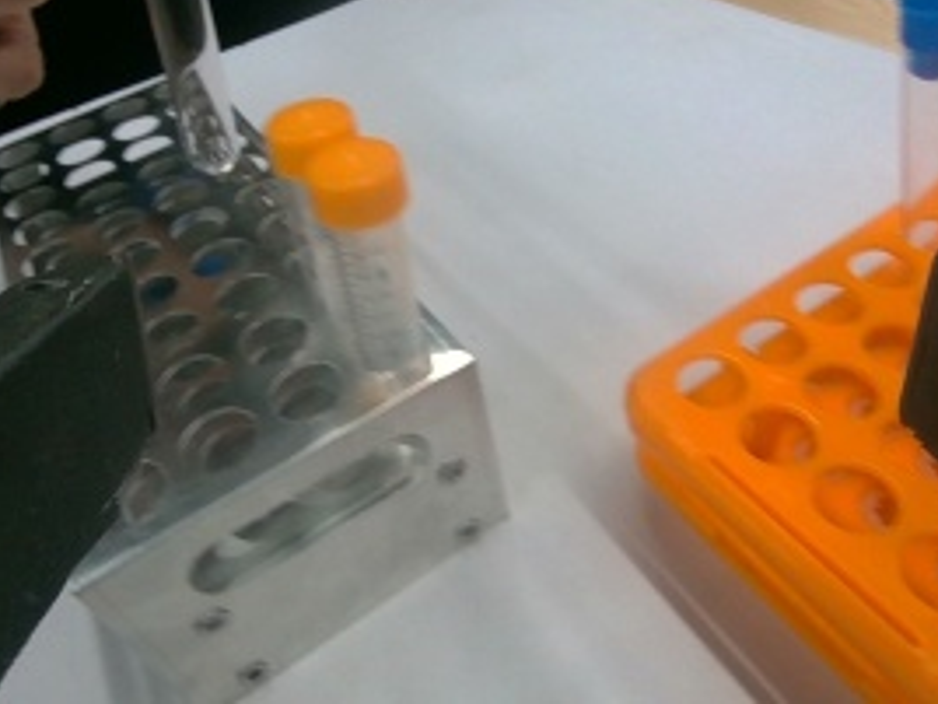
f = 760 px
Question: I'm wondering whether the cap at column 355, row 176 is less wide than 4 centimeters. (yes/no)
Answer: Yes

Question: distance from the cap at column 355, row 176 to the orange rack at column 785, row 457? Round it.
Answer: Roughly 12 centimeters

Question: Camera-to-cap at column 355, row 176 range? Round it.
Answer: Roughly 16 centimeters

